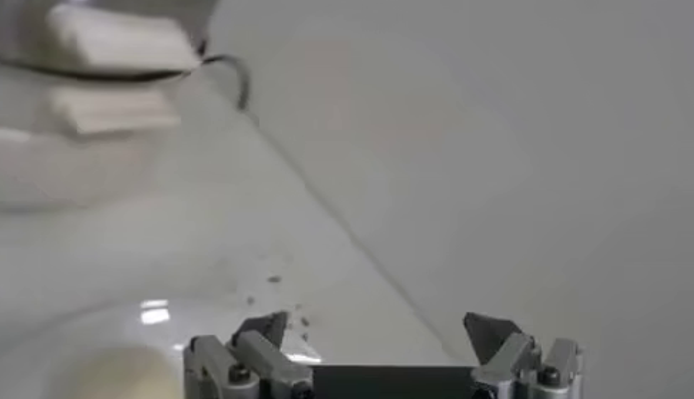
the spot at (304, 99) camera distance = 25.5 inches
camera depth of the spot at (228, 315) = 15.4 inches
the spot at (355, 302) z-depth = 18.8 inches
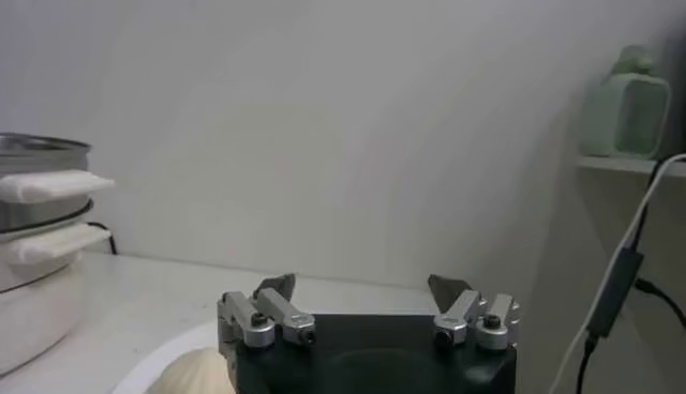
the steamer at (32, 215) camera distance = 12.9 inches
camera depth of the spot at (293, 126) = 24.1 inches
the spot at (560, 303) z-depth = 24.7 inches
